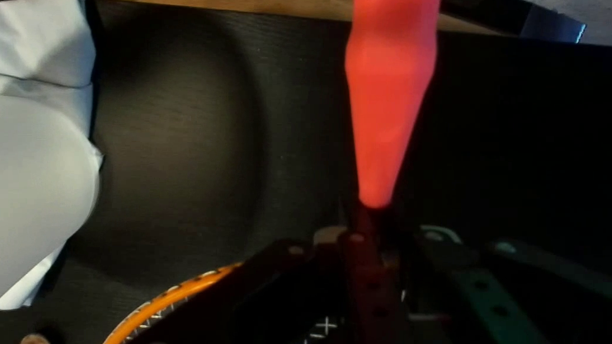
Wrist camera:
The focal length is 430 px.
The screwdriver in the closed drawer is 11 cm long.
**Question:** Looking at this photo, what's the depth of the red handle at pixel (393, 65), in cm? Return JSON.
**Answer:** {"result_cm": 13.2}

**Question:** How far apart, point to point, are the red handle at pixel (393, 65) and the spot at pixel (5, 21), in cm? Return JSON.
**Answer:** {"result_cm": 42.4}

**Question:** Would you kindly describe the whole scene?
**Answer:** A dark surface fills most of the view, with a bright red tapered object reaching down from the top edge. Something white and partly creased lies along the left side, and a curved orange rim with pale crossing strands shows at the bottom. The lower middle is in deep shadow, where some dark mechanical-looking parts can be made out.

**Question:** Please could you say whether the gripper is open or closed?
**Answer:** Too dark to tell.

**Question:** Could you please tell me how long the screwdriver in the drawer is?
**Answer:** The screwdriver in the drawer is 11 cm long.

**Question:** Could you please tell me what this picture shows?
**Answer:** It shows a bright red tapered object over a dark surface, with something white on the left and a curved orange rim at the bottom.

